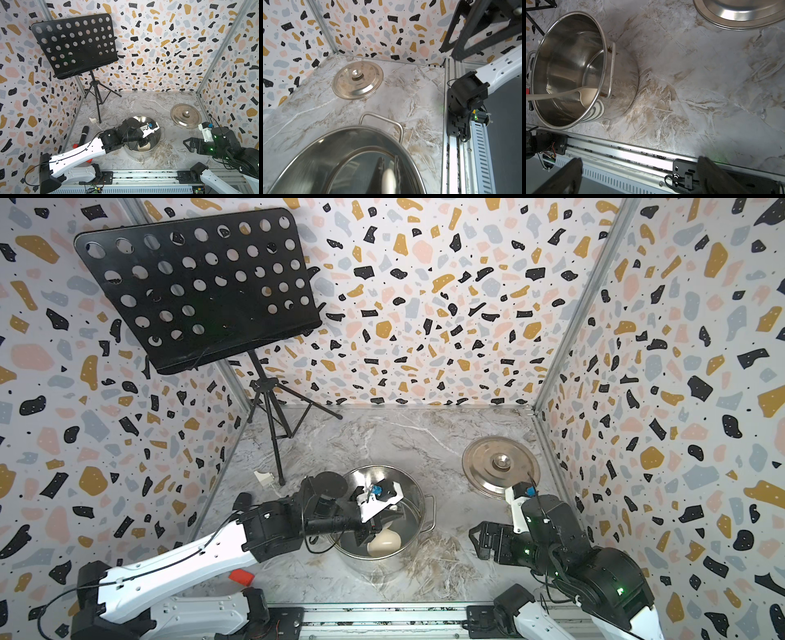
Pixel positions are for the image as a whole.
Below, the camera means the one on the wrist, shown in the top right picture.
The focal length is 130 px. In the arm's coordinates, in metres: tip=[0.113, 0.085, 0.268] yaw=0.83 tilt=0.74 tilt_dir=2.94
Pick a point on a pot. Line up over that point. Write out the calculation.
Pot: pixel (564, 57)
Going straight down, the gripper lands at: (683, 128)
Offset right in the picture ≈ -0.351 m
Offset up in the picture ≈ 0.200 m
Picture right, in the arm's axes = (cos(yaw), sin(yaw)) = (cos(0.83), sin(0.83)) = (0.675, 0.738)
Picture up, in the arm's axes = (-sin(yaw), cos(yaw)) = (-0.738, 0.675)
Move = offset right × picture right + offset up × picture up = -0.351 × (0.675, 0.738) + 0.200 × (-0.738, 0.675) = (-0.385, -0.124) m
Target = tip + move = (0.113, 0.085) + (-0.385, -0.124) = (-0.272, -0.039) m
Distance to move = √((-0.385)² + (-0.124)²) = 0.404 m
Lined up already (within 0.02 m)? 0.404 ≥ 0.02, so no
